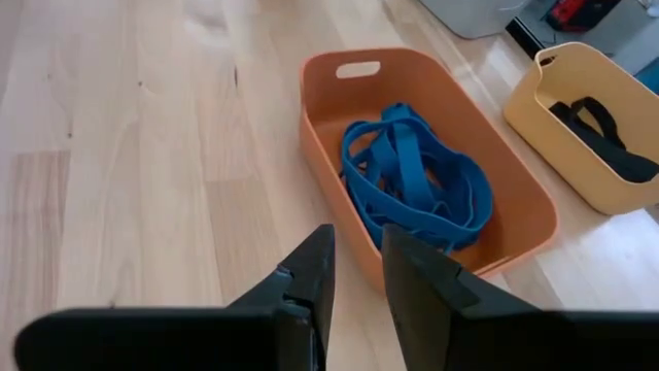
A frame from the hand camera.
How far away does pixel [566, 106] sit from the point where this was shot (inches)? Answer in JSON. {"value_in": 17.3}
In the actual world, pixel [566, 106] is how far from pixel [437, 71] (inches)? Answer in JSON. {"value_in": 9.8}
Would you say pixel [525, 191] or pixel [497, 101] is farther from the camera? Answer in JSON. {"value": "pixel [497, 101]"}
From the camera, how far is pixel [437, 71] (inches)? Answer in JSON. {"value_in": 12.3}
what is distance of pixel [304, 215] to the camera
Report lengths in inches. Answer in JSON. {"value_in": 10.9}
